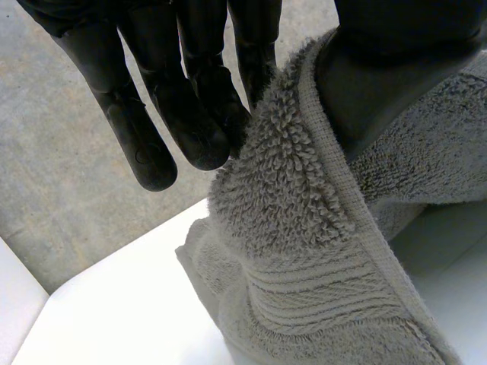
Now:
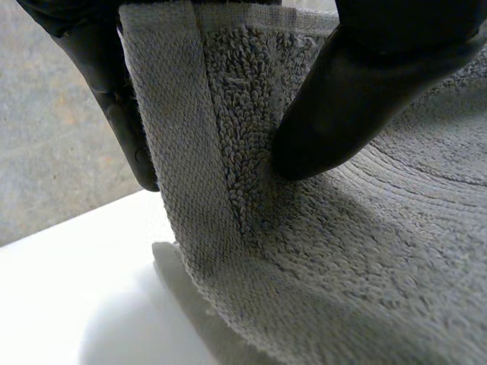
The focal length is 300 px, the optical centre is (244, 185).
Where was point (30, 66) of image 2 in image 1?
[94, 143]
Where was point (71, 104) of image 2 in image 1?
[122, 162]
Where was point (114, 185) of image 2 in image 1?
[159, 213]
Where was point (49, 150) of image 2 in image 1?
[113, 196]
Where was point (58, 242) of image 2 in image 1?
[130, 260]
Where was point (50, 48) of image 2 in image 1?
[104, 127]
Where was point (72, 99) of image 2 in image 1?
[123, 159]
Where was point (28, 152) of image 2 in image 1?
[100, 200]
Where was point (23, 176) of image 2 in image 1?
[100, 216]
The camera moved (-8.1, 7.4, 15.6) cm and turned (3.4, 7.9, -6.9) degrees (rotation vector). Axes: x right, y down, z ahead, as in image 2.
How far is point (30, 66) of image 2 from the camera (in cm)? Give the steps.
In image 1: (94, 143)
Lens distortion: small
Without the rotation = (94, 143) rotated by (-3.4, -7.9, 6.9) degrees = (46, 137)
Shift in y = 137 - 66 = 71 px
Pixels from centre = 137 - 185 = -48 px
Depth = (focal length * move down - pixels from centre * move ahead) / shift = (300 * 7.4 - (-48) * 15.6) / 71 = (2220 - (-748.8)) / 71 = 2968.8 / 71 = 41.8 cm
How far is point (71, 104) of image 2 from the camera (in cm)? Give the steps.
In image 1: (122, 162)
Lens distortion: small
Without the rotation = (122, 162) rotated by (-3.4, -7.9, 6.9) degrees = (74, 161)
Shift in y = 161 - 104 = 57 px
Pixels from centre = 161 - 185 = -24 px
Depth = (focal length * move down - pixels from centre * move ahead) / shift = (300 * 7.4 - (-24) * 15.6) / 57 = (2220 - (-374.4)) / 57 = 2594.4 / 57 = 45.5 cm
